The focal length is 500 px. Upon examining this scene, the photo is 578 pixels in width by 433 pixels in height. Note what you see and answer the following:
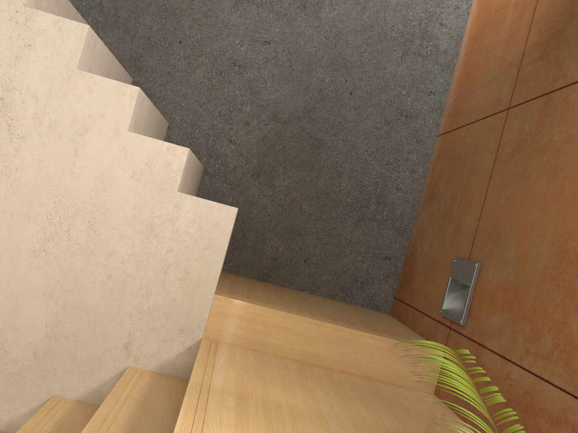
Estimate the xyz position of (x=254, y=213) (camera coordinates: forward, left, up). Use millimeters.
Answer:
(2831, 193, 14)

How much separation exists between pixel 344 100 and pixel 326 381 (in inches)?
64.7

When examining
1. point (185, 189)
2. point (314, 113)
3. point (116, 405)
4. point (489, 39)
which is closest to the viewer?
point (116, 405)

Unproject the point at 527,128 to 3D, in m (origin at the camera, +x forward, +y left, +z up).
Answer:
(1.95, -0.93, 0.34)

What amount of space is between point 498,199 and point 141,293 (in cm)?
148

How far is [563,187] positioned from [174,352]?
5.06 feet

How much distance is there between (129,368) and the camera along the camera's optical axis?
1.97 meters

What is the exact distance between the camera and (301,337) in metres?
2.06

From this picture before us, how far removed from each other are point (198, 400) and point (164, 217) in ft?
2.77

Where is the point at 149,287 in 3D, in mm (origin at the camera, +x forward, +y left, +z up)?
(1997, 557, -283)

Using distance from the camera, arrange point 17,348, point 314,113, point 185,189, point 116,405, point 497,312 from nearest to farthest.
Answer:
point 116,405, point 497,312, point 17,348, point 185,189, point 314,113

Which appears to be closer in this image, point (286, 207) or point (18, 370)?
point (18, 370)

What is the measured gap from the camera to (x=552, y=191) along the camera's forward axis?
1.68 meters

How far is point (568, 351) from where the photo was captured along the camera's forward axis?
140cm

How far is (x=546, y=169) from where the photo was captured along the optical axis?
1748 mm

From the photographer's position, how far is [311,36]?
9.37ft

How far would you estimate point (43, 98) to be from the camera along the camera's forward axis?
1.95 meters

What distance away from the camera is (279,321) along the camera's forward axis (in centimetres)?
205

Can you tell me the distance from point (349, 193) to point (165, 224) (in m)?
1.23

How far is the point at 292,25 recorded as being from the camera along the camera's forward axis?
2.85 metres

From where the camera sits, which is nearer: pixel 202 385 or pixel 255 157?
pixel 202 385

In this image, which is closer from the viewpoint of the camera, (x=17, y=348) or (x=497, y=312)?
(x=497, y=312)

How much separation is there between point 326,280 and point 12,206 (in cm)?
164
